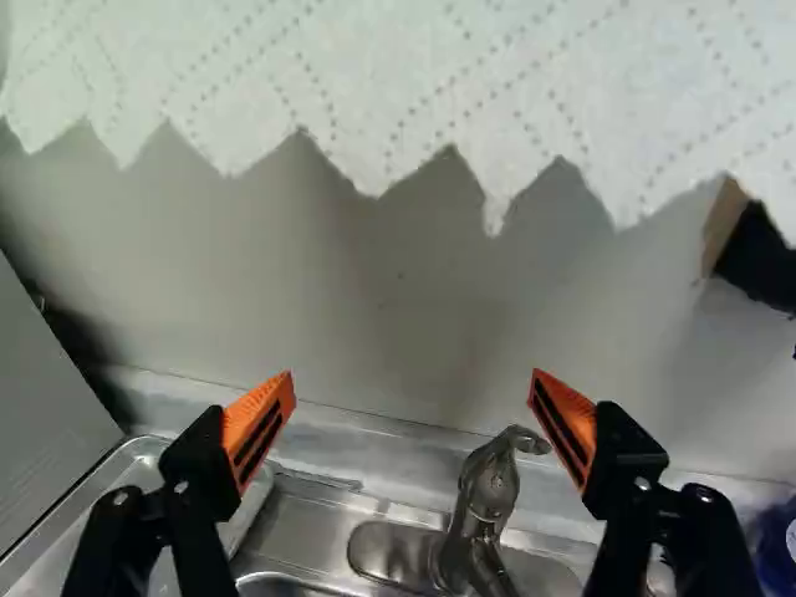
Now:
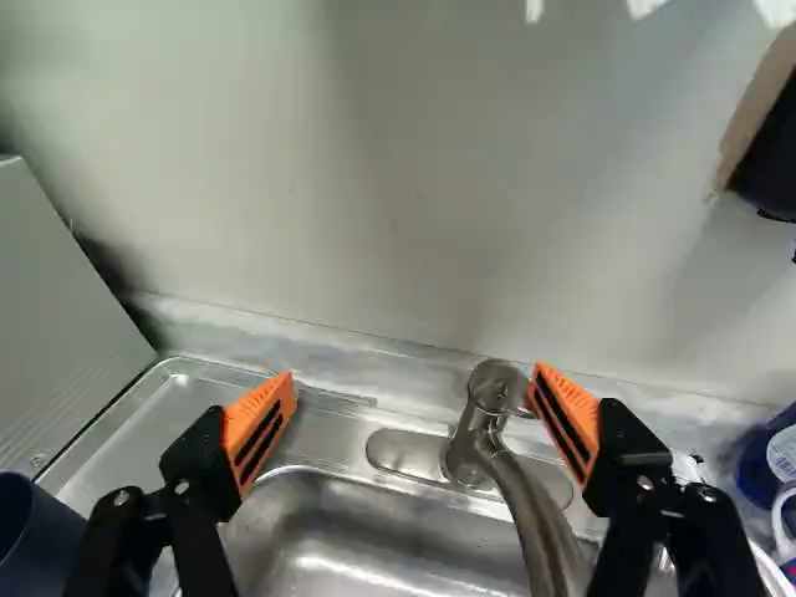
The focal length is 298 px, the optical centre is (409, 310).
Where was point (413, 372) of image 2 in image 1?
[401, 453]
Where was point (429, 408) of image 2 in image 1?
[419, 494]
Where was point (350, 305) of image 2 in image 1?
[333, 381]
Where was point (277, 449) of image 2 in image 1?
[246, 551]
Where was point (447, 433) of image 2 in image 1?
[439, 525]
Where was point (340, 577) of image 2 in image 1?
out of view
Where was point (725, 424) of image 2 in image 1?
[740, 506]
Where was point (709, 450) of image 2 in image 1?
hidden
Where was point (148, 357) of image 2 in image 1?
[114, 437]
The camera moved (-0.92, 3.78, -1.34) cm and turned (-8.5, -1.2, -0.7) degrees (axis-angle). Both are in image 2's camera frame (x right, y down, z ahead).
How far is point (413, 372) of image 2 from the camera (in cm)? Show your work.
Match in image 1: (401, 453)
Lens distortion: small
With the camera's turn undone = (401, 453) rotated by (8.5, 1.2, 0.7) degrees = (406, 402)
Shift in y = 402 - 372 = 30 px
Pixels from centre = 402 - 310 = 92 px
Depth = (focal length * move down - pixels from centre * move ahead) / shift = (298 * 3.78 - 92 * (-1.34)) / 30 = (1126.44 - (-123.28)) / 30 = 1249.72 / 30 = 41.7 cm
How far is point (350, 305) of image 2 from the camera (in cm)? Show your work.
Match in image 1: (333, 381)
Lens distortion: small
With the camera's turn undone = (333, 381) rotated by (8.5, 1.2, 0.7) degrees = (341, 334)
Shift in y = 334 - 305 = 29 px
Pixels from centre = 334 - 310 = 24 px
Depth = (focal length * move down - pixels from centre * move ahead) / shift = (298 * 3.78 - 24 * (-1.34)) / 29 = (1126.44 - (-32.16)) / 29 = 1158.6 / 29 = 40.0 cm
